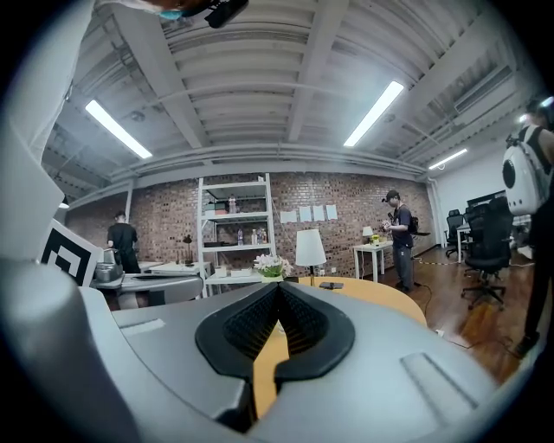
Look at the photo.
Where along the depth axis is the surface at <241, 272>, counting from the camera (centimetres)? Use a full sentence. The distance between the lens and the surface at <241, 272> is 160.5 centimetres.
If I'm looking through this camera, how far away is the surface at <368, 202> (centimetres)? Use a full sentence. From where the picture was taken, the surface at <368, 202> is about 260.5 centimetres away.
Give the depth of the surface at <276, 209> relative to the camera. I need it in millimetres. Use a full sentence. In this image, the depth of the surface at <276, 209> is roughly 2324 millimetres.
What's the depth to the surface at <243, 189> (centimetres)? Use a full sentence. The distance from the camera to the surface at <243, 189> is 187.9 centimetres.
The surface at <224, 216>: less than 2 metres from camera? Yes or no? yes
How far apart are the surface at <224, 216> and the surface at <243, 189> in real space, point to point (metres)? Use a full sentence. distance from the surface at <224, 216> to the surface at <243, 189> is roughly 0.524 metres
